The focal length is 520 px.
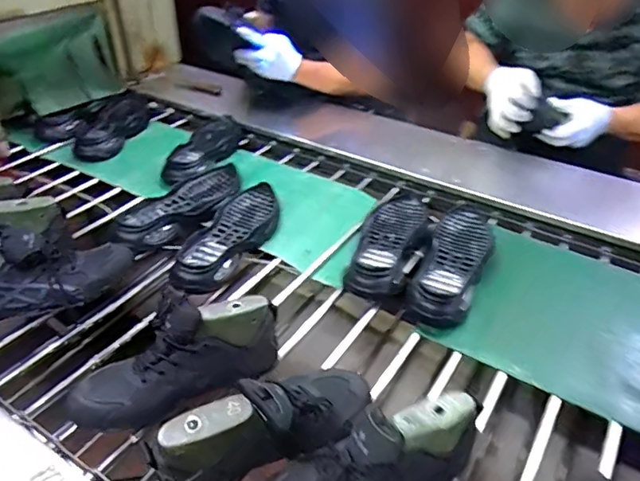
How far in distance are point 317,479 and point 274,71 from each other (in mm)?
1176

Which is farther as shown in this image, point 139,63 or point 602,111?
point 139,63

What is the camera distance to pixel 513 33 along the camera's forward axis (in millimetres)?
1457

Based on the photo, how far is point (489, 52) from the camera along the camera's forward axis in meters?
1.520

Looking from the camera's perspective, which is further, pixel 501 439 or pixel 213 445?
pixel 501 439

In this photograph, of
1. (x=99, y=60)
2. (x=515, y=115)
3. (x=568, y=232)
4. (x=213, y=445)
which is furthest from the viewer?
(x=99, y=60)

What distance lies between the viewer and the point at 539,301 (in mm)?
897

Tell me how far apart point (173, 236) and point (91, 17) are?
929 mm

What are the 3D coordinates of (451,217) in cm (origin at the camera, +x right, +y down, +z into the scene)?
(26.8, -4.6, 105.2)

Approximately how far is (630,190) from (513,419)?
1.984 feet

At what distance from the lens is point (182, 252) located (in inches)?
36.75

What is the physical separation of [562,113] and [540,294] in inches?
22.41

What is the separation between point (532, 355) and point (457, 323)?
12.0 centimetres

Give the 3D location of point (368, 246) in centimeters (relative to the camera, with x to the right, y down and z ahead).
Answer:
(9.1, 1.1, 95.8)

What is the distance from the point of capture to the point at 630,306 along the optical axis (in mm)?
908

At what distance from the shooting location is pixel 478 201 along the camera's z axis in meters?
1.135

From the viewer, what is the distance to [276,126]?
171.2 centimetres

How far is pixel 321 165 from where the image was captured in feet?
4.326

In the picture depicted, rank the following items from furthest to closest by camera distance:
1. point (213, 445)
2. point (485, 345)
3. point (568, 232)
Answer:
point (568, 232) → point (485, 345) → point (213, 445)

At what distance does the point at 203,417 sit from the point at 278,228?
1.774 ft

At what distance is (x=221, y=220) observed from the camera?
1012mm

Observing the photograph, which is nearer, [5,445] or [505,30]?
[5,445]

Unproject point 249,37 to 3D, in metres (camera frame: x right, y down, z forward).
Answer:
(-0.189, -0.543, 1.384)
